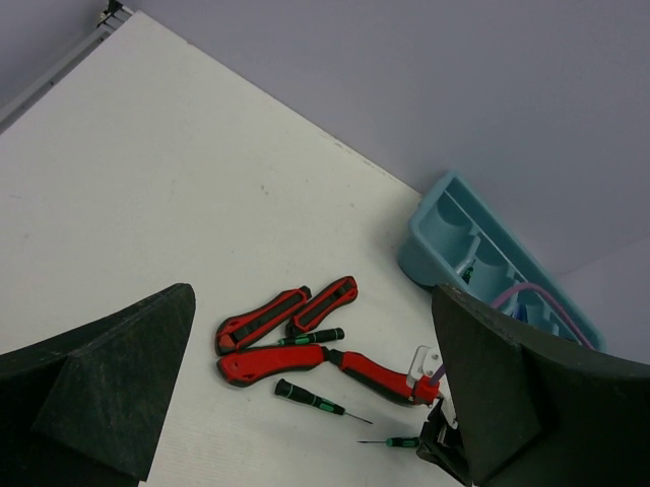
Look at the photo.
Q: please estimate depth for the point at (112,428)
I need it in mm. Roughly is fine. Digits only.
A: 94
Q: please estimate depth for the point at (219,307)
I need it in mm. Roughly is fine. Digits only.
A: 474
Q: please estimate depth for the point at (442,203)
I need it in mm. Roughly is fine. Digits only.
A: 872
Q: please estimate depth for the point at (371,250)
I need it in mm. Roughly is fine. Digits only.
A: 694
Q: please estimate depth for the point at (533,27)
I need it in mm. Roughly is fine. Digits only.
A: 625
